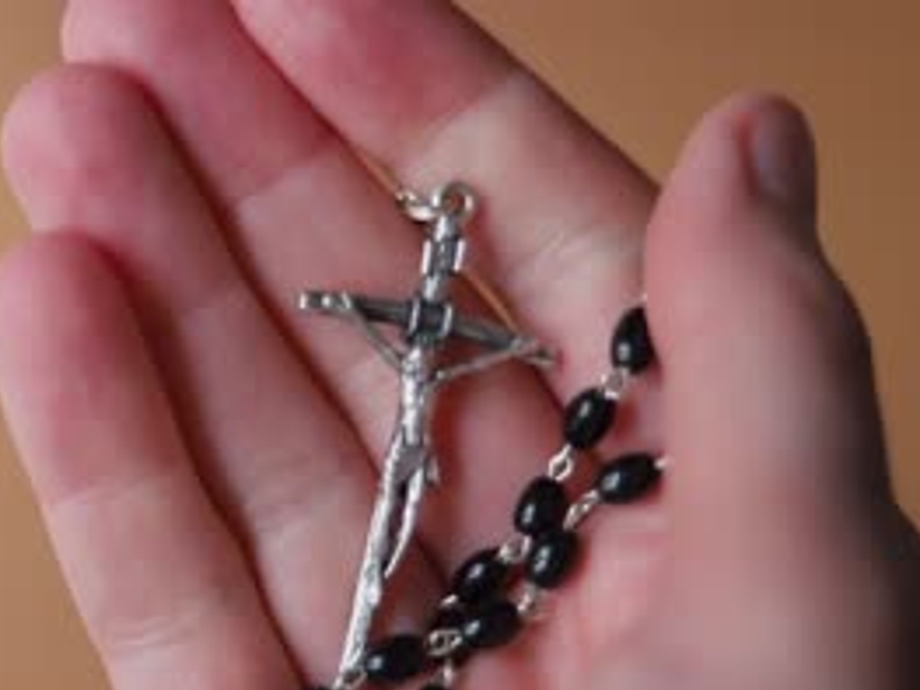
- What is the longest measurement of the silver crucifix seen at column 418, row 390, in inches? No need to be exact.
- 2 in
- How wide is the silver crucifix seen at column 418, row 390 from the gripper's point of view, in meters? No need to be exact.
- 0.03 m
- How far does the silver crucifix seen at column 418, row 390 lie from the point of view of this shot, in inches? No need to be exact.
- 14 in
